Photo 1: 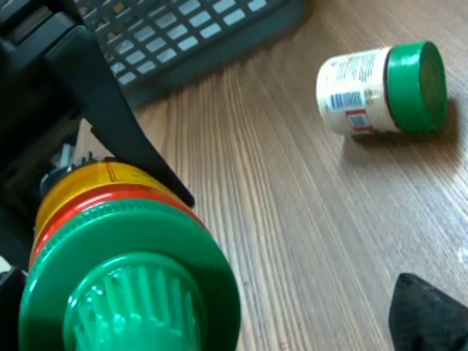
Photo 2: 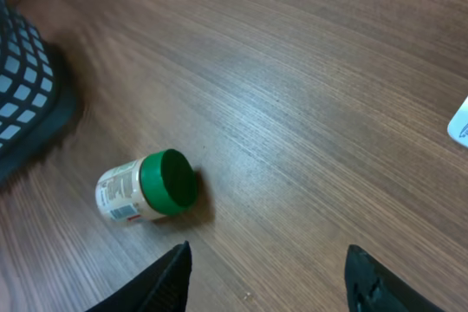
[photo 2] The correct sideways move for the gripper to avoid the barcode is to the right.
